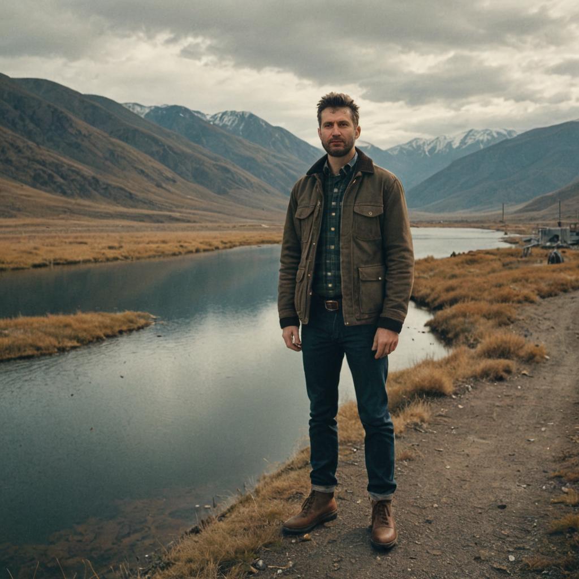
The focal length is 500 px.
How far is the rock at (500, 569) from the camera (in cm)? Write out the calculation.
Edge pixels: (491, 566), (510, 573)
Physical size: about 16.0 cm
Size in pixels = sqrt((510 - 491)^2 + (573 - 566)^2) = 20 px
Depth = focal length * physical size / size in pixels = 500 * 16.0 / 20 = 400.0 cm
